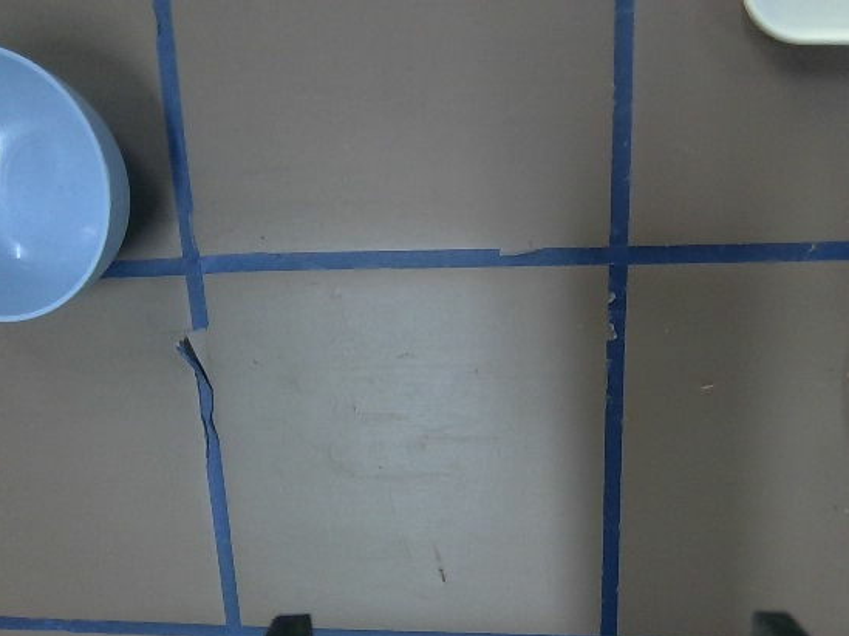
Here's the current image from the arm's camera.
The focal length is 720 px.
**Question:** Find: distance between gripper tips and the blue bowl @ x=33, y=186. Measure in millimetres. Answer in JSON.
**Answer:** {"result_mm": 385}

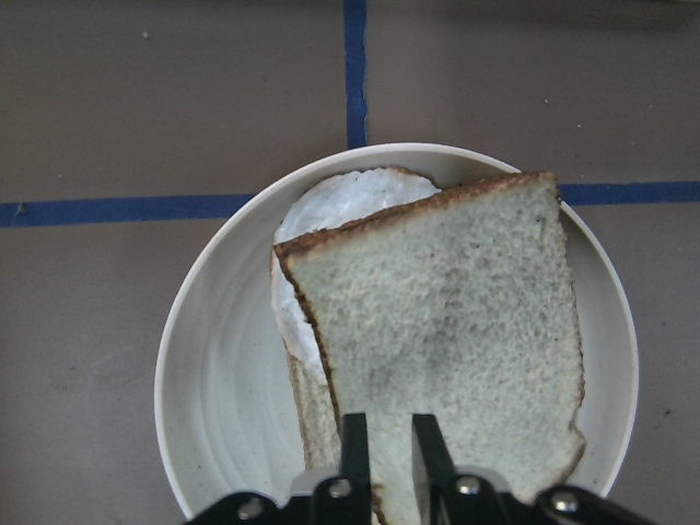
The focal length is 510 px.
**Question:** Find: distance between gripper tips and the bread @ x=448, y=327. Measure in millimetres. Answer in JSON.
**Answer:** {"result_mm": 48}

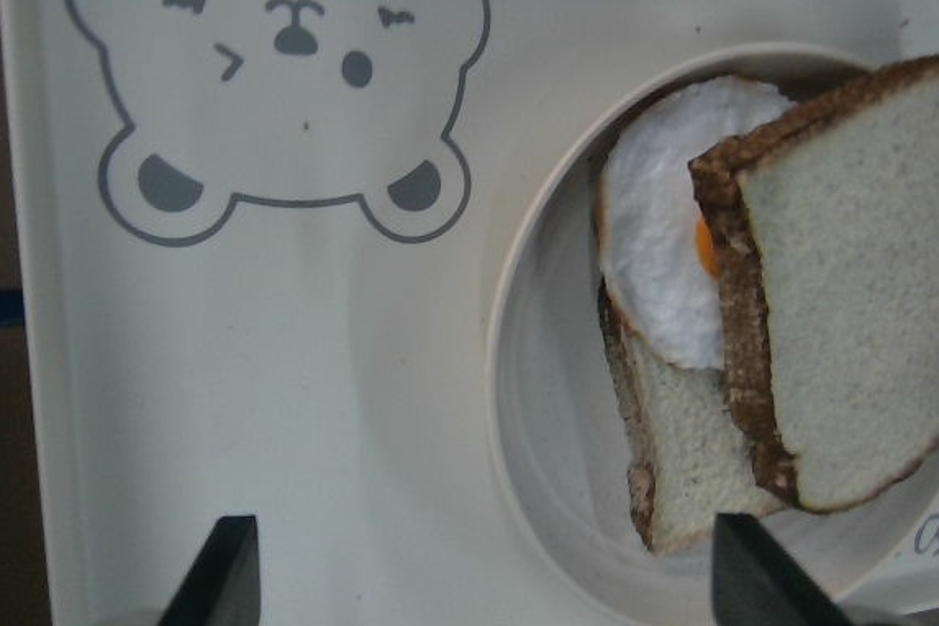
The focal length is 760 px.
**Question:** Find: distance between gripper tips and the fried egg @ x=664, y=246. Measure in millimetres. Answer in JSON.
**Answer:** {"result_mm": 107}

